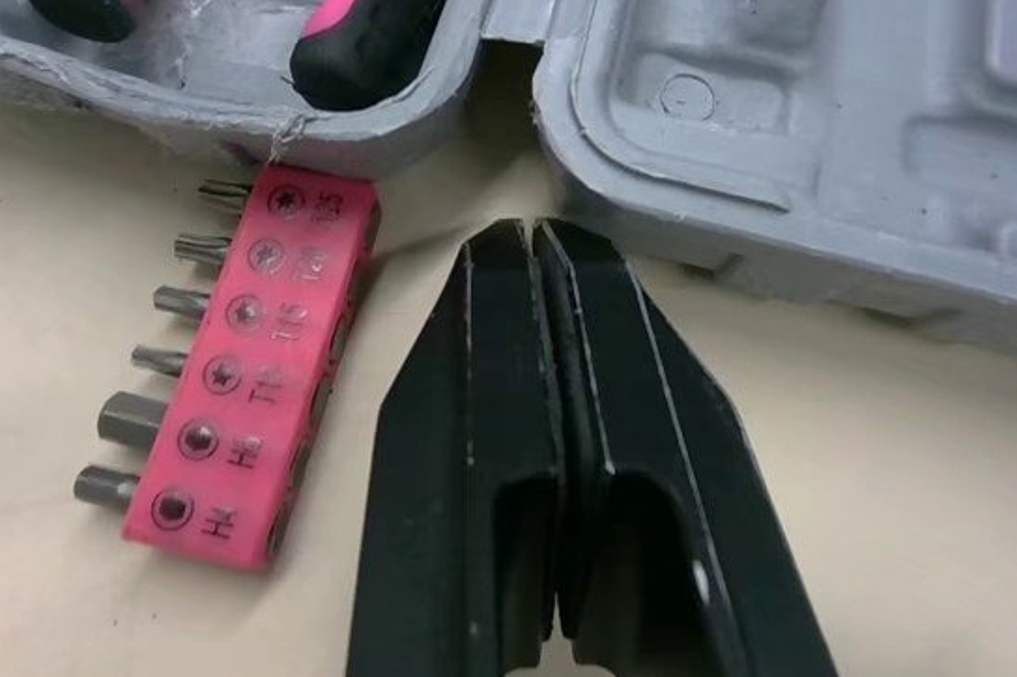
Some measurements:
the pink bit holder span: 4.9 centimeters.
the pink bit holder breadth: 1.7 centimeters.
